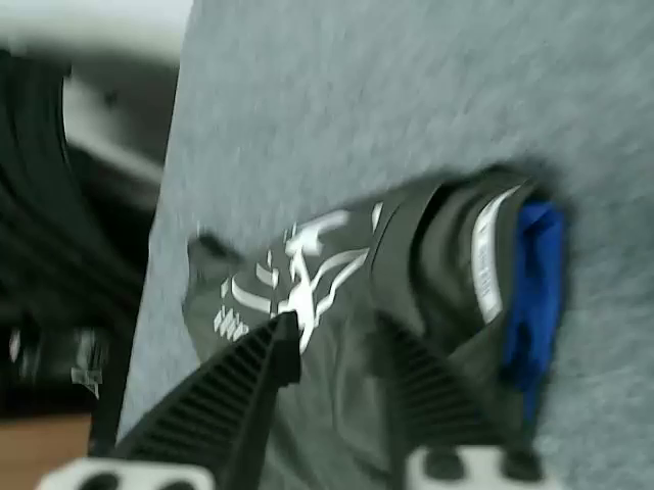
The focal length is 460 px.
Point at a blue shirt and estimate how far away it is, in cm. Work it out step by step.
Position in the image: (536, 286)
Edge pixels: (523, 418), (547, 201)
Span in pixels = sqrt((547 - 523)^2 + (418 - 201)^2) = 218 px
True span ≈ 11.6 cm
Distance from the camera = focal length * true span / span in pixels = 460 * 11.6 / 218 = 24.5 cm
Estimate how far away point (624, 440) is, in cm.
22.8
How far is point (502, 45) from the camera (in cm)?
30.9
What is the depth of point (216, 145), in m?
0.445
